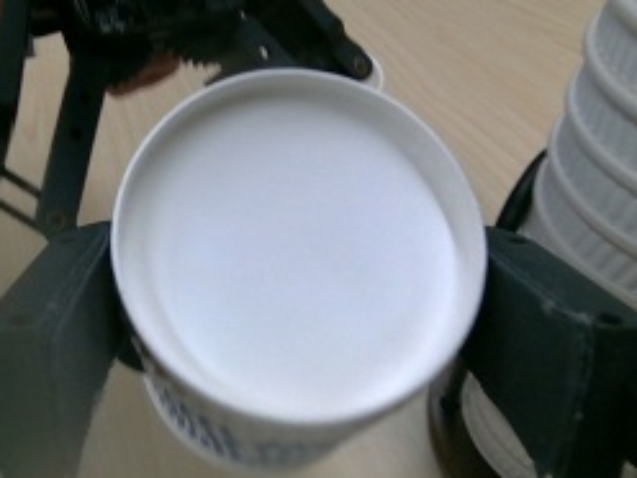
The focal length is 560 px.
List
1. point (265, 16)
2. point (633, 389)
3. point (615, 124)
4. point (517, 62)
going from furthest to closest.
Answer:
point (517, 62) → point (265, 16) → point (615, 124) → point (633, 389)

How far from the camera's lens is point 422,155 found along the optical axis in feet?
0.31

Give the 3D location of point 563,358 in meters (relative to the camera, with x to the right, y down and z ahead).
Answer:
(0.032, 0.016, 0.079)

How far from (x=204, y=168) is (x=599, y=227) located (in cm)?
10.6

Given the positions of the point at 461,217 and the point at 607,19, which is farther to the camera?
the point at 607,19

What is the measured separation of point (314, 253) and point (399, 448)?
192 millimetres

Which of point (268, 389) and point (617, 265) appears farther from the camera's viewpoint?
point (617, 265)

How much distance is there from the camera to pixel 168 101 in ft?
1.41

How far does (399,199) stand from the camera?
0.310 ft

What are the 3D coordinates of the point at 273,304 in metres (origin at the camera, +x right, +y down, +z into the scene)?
(-0.007, 0.010, 0.085)

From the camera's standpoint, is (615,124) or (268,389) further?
(615,124)

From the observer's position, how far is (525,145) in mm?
388

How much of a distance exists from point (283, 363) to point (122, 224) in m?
0.03

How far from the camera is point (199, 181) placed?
0.09 m

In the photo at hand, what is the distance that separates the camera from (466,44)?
0.47 m

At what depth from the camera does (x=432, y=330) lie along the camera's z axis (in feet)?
0.29

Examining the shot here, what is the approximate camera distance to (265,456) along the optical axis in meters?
0.09

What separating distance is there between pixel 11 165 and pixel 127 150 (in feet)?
0.29

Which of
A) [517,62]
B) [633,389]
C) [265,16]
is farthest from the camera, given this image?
[517,62]

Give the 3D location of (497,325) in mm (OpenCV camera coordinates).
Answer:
(28, 14, 94)

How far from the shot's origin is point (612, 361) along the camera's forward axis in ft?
0.25

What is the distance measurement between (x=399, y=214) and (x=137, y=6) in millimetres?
102

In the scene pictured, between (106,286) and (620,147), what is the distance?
11.8 cm
